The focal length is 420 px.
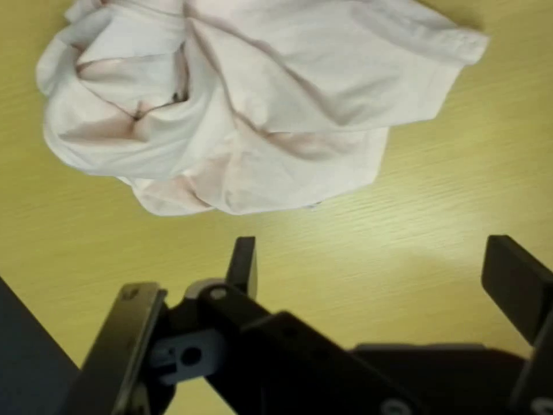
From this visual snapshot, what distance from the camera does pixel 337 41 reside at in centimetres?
35.3

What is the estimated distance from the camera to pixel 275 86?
0.376 meters

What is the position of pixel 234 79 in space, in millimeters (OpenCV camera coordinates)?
(-37, -112, 373)

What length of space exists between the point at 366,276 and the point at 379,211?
0.092 m

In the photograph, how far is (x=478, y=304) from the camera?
51.3cm

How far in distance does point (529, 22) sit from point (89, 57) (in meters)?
0.364

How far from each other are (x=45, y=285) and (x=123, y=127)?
242 mm

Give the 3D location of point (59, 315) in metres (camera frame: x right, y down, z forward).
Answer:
(-0.265, 0.132, 0.532)

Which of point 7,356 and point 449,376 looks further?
point 7,356

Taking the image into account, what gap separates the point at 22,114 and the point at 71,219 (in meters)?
0.115

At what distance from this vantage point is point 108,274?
0.495m

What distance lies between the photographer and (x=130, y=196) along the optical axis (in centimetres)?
44.0

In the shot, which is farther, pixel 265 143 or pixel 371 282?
pixel 371 282

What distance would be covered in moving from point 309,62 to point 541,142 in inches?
9.40

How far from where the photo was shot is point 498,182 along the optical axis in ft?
1.380

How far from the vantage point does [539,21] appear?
0.339 meters

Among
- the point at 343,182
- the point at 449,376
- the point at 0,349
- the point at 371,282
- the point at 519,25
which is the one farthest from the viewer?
the point at 0,349

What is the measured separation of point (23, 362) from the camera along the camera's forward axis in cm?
153.9

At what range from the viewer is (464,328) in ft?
1.753

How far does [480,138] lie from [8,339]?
162.3 centimetres

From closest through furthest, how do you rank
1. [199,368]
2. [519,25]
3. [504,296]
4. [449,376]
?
[449,376] → [199,368] → [504,296] → [519,25]

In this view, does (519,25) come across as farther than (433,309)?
No

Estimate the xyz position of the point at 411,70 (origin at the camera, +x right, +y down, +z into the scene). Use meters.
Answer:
(0.117, -0.119, 0.363)
